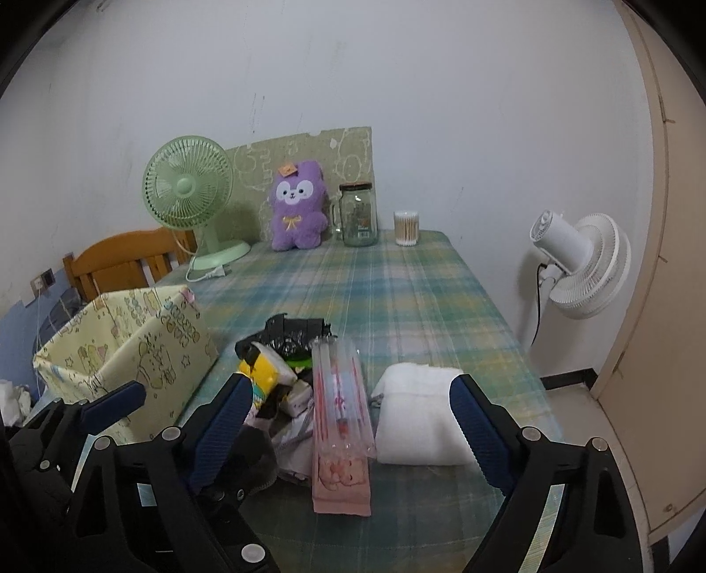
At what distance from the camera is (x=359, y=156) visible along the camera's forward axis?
0.598 metres

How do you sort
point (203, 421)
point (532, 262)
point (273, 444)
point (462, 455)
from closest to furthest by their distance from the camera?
point (203, 421) → point (462, 455) → point (273, 444) → point (532, 262)

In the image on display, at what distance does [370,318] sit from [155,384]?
0.839 feet

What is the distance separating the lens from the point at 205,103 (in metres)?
0.519

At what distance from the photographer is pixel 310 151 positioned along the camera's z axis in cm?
59.8

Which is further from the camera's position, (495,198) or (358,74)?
(495,198)

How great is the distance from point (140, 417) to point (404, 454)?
0.210 m

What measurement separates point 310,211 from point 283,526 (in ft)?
1.907

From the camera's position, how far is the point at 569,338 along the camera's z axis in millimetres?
812

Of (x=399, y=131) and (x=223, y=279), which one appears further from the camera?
(x=399, y=131)

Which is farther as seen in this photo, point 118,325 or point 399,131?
point 399,131

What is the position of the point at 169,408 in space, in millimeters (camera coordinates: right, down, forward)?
(-169, 98, 198)

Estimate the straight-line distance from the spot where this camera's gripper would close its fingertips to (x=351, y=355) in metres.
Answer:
0.083

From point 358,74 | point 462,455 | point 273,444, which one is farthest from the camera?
point 358,74

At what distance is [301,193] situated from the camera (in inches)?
22.73

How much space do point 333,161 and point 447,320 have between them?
496mm

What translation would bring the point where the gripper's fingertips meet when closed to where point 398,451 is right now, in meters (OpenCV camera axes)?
(0.031, 0.063, 0.032)

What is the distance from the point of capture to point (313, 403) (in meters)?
0.209

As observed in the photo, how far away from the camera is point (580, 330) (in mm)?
788

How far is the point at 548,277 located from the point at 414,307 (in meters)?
0.442

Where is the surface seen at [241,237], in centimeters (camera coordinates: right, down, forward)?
(-31.5, -18.9, 72.4)

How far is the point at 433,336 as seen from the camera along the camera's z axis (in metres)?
0.296

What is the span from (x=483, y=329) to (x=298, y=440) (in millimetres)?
240

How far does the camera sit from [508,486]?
0.178 ft

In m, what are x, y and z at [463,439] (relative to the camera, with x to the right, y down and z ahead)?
(0.079, 0.095, 0.160)

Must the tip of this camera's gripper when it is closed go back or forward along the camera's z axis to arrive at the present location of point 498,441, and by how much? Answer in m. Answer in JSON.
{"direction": "back", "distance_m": 0.065}

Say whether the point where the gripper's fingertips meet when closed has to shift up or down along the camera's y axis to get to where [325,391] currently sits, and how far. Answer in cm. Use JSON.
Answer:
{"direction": "down", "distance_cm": 2.7}
